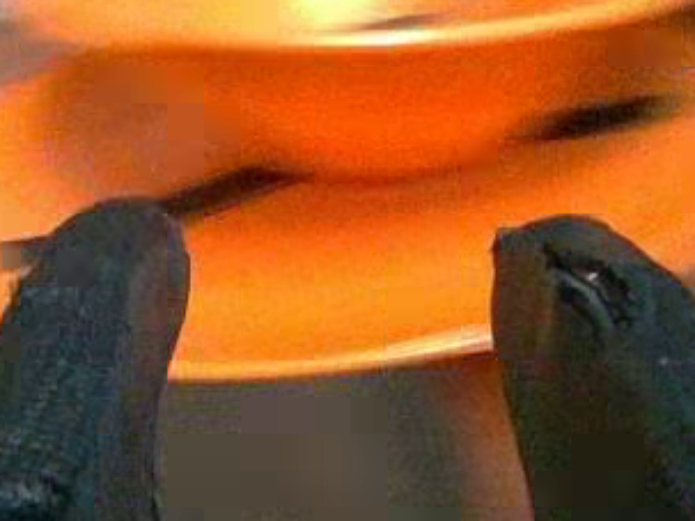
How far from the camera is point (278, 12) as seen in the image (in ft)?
0.983

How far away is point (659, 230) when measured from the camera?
0.198 m

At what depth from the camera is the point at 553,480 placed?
89mm

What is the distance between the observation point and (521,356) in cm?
9.8

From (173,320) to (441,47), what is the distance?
0.086 meters

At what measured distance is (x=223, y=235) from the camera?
0.227 m

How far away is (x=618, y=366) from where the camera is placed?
76 millimetres

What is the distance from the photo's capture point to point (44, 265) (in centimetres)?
8.2

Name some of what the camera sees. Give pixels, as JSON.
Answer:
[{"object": "plate", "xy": [379, 267]}]

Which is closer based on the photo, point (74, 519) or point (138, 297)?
point (74, 519)

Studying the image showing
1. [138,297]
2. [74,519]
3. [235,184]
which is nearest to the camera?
[74,519]

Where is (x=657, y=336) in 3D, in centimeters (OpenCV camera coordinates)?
(2.4, 0.6, 7.8)

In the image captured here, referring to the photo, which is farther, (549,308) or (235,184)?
(235,184)

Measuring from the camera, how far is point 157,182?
25.0 cm

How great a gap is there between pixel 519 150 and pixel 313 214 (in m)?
0.057

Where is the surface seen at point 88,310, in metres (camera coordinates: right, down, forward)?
(-0.021, 0.004, 0.074)

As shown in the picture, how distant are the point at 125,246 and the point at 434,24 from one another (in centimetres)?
22.9

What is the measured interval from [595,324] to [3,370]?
4.8 cm
